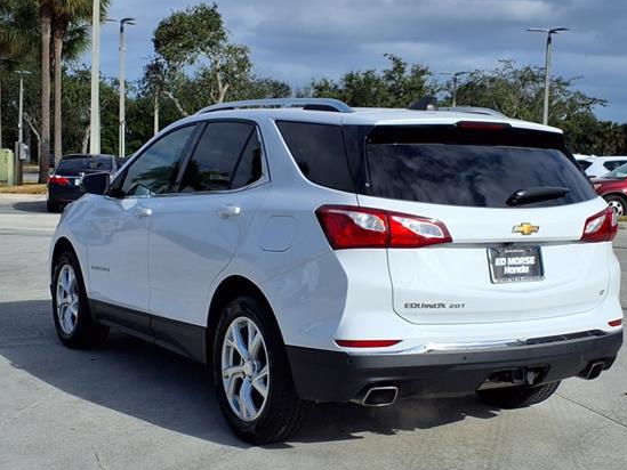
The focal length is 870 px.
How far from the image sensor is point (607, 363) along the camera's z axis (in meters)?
4.75

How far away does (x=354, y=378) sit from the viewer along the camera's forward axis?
405cm

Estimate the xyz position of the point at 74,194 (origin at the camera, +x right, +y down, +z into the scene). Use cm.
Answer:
(-638, -108, 2344)

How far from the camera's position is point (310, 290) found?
4.20 metres

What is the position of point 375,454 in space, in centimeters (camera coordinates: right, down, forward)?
(33, 116, 460)

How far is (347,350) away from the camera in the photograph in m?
4.05

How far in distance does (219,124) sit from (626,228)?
17250 mm

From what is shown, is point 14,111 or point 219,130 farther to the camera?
point 14,111

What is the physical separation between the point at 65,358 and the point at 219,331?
2367 millimetres

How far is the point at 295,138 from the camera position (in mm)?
4737

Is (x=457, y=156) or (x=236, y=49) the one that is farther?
(x=236, y=49)

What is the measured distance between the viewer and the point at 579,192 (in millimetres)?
4787

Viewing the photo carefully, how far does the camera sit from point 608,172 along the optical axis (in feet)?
80.9

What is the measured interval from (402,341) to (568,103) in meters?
55.5

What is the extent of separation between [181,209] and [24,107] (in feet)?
254

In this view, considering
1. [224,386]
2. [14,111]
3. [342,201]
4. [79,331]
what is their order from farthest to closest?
[14,111], [79,331], [224,386], [342,201]

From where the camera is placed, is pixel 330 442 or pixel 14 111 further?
pixel 14 111

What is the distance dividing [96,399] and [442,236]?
277cm

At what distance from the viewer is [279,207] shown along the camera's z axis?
14.8 feet

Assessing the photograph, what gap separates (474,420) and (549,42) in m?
37.6

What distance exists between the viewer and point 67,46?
4228 cm

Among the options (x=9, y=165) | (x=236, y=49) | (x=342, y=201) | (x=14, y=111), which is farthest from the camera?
(x=14, y=111)

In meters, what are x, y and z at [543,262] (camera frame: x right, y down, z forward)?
(1.18, 0.14, 4.46)
